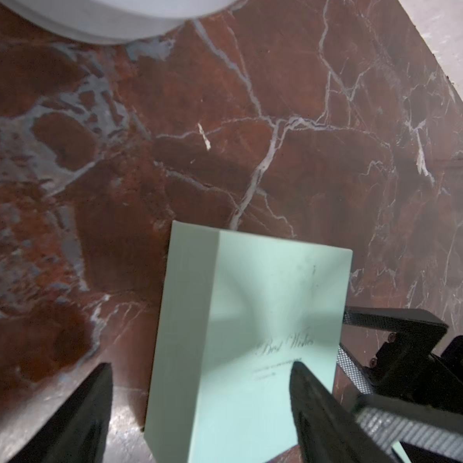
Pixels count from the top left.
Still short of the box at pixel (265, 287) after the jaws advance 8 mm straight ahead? yes
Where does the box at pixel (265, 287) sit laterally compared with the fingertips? right: 25 mm
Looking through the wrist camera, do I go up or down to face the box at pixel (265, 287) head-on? up
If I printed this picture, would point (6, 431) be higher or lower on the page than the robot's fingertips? lower
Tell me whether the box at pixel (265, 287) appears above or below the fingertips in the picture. above
